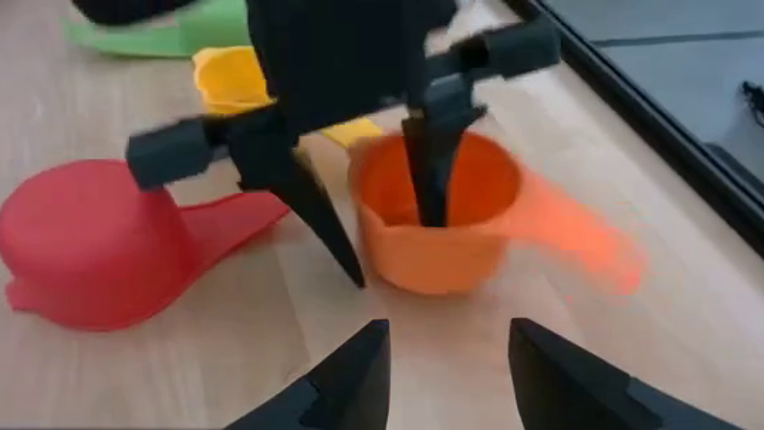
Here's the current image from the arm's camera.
[request] Based on the image, should the gripper go right or left to line up with the orange cup at pixel (x=507, y=206)?
[reply] Right.
[request] Relative to the red cup at pixel (x=107, y=250), how far left/right, up/down and forward/back is the orange cup at pixel (x=507, y=206), using the camera's directions?
[reply] Right 17.3 centimeters, up 2.2 centimeters and forward 3.4 centimeters.
